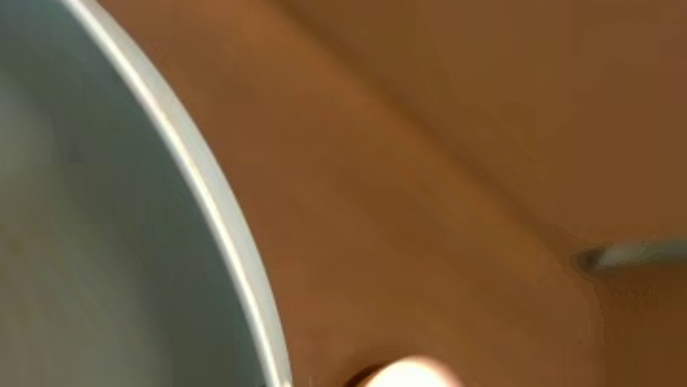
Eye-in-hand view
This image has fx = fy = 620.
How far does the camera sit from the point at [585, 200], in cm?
Close to 72.9 cm.
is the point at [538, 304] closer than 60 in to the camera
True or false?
true
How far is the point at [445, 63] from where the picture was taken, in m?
About 0.573 m.
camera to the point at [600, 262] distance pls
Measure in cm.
Looks like 86.0 cm.
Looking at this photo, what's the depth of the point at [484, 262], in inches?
27.0 in, roughly.
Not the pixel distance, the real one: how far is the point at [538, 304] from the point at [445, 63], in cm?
Around 33.6 cm.
